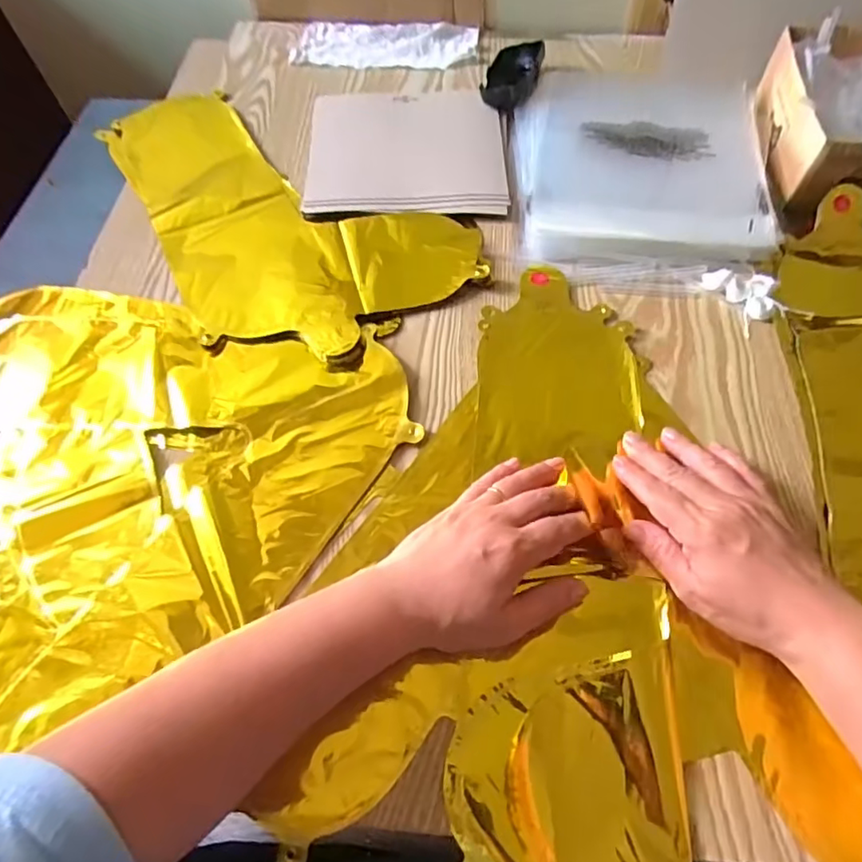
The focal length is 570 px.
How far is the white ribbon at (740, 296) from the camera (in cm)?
46.7
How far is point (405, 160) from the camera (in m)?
0.578
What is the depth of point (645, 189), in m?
0.544
